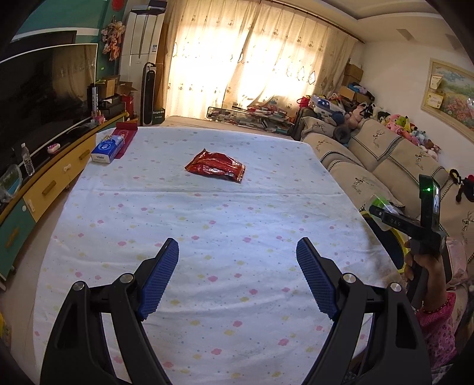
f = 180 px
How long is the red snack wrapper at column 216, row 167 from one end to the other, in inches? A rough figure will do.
4 in.

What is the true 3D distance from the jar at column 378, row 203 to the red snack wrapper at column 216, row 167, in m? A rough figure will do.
0.34 m.

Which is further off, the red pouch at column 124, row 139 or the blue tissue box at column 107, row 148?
The red pouch.

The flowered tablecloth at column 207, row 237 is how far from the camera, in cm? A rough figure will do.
23 cm.

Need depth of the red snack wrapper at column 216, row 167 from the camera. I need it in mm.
353 mm.

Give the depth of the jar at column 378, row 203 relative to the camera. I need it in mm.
286 mm.

